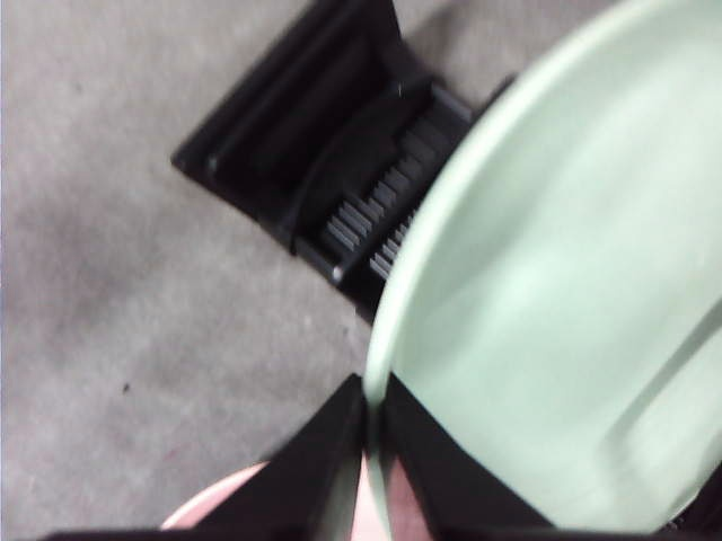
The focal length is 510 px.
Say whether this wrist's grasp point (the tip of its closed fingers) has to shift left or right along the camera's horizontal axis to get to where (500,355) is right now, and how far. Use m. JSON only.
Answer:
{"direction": "right", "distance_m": 0.039}

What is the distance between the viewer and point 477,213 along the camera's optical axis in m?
0.126

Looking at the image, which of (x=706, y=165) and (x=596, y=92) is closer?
(x=596, y=92)

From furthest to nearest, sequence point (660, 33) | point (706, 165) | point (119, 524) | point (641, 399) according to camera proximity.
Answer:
1. point (119, 524)
2. point (641, 399)
3. point (706, 165)
4. point (660, 33)

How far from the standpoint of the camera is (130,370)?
275mm

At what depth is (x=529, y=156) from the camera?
12.5 centimetres

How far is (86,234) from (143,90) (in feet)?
0.295

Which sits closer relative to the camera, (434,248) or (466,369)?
(434,248)

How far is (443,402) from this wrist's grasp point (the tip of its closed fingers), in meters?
0.036

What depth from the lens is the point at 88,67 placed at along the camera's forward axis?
0.306 m

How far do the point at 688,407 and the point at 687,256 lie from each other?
6.5 cm

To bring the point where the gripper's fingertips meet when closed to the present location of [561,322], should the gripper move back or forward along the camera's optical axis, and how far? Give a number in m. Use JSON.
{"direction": "forward", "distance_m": 0.035}

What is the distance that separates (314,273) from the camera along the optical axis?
265mm

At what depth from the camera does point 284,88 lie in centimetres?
18.8

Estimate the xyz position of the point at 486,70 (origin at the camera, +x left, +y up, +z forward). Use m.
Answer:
(-0.061, 0.104, 0.266)

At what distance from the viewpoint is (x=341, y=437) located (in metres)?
0.089

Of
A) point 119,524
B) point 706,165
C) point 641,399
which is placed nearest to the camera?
point 706,165

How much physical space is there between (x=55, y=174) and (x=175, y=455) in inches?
6.98

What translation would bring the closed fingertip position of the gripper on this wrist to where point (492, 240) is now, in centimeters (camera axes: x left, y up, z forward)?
(-3.1, 3.7, 1.2)

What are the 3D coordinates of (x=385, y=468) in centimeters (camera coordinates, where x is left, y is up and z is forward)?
(-0.3, -4.4, 11.1)

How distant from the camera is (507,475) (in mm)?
171

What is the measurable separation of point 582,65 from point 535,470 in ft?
0.435

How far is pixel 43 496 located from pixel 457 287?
26.8 cm

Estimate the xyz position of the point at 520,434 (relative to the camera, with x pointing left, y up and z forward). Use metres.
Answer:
(-0.050, -0.055, 0.170)

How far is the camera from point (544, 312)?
0.155 meters

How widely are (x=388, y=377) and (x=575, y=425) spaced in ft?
0.318

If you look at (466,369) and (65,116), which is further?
(65,116)
